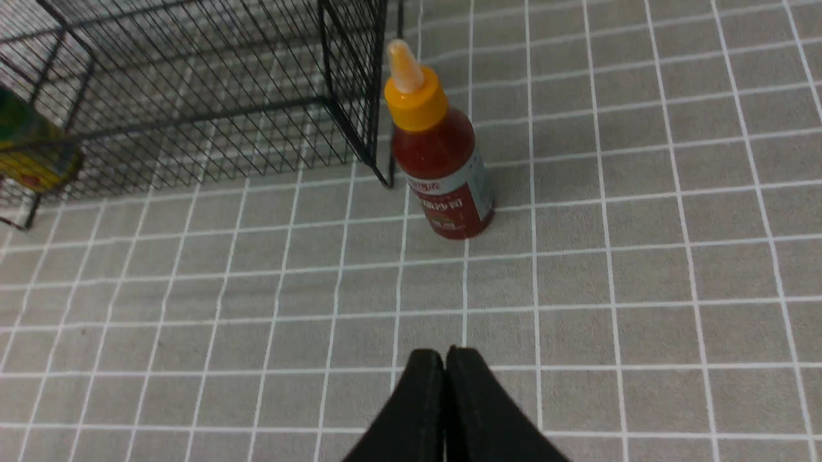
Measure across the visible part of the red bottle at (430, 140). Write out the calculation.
Actual size ≈ 5.0 cm
Endpoints: (395, 159), (469, 119)
Size in pixels = √((469 − 395)² + (159 − 119)²) = 84 px
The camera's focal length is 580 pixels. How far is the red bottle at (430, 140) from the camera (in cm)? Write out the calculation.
Distance from the camera = focal length × actual size / size in pixels = 580 × 5.0 / 84 = 34.5 cm
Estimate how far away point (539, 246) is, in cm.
40.8
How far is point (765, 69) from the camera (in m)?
0.42
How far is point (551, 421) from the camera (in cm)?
35.9
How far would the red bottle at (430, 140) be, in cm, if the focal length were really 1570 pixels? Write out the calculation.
Distance from the camera = focal length × actual size / size in pixels = 1570 × 5.0 / 84 = 93.5 cm
